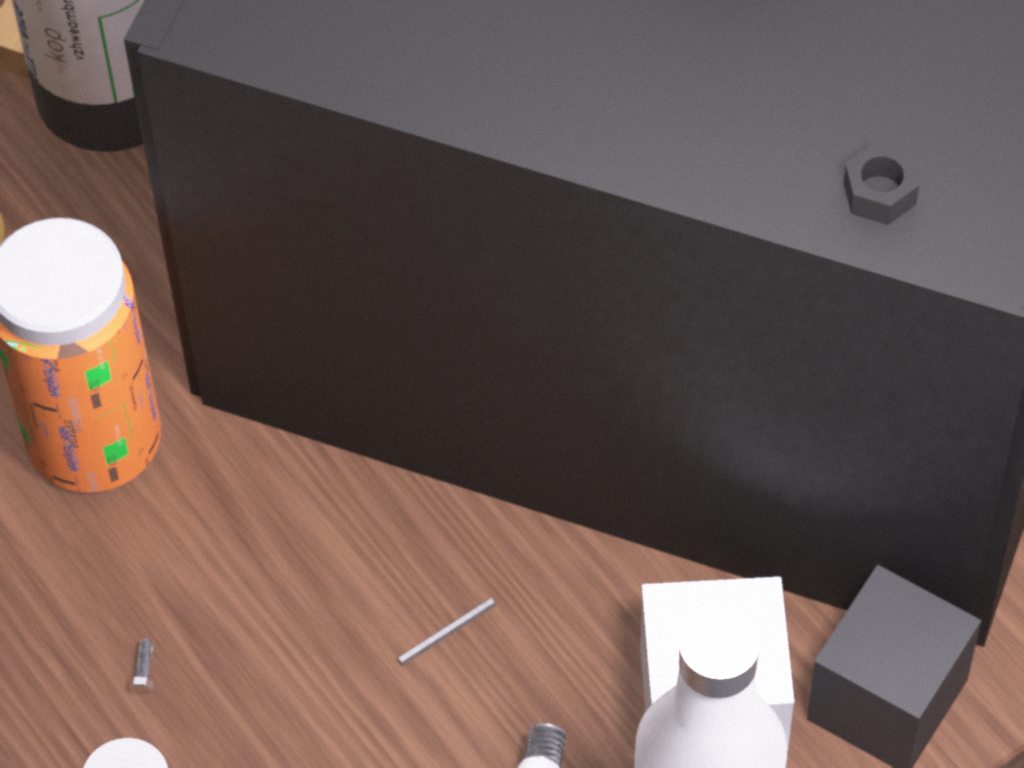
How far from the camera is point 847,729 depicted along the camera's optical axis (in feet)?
4.900

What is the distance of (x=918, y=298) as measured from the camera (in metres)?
1.305

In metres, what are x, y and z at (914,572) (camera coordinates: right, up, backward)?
(0.175, -0.082, -1.485)

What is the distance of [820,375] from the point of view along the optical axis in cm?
137.8

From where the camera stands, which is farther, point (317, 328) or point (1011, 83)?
point (317, 328)

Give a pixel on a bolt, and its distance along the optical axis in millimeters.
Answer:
(143, 669), 1520 millimeters

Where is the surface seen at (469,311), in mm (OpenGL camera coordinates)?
(-18, 31, -1436)

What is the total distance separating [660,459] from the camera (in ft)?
4.865

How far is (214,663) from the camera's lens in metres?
1.529

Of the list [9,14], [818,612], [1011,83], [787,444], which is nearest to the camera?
[1011,83]

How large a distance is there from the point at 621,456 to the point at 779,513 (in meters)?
0.073

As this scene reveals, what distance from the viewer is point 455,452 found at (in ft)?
5.073

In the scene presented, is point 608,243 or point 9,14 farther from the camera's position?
point 9,14

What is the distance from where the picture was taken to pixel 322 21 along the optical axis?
136.7 centimetres

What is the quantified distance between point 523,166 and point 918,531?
25.6cm

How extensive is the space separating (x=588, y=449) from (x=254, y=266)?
0.167 metres

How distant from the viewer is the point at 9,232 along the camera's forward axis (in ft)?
5.412

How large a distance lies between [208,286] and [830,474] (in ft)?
0.939
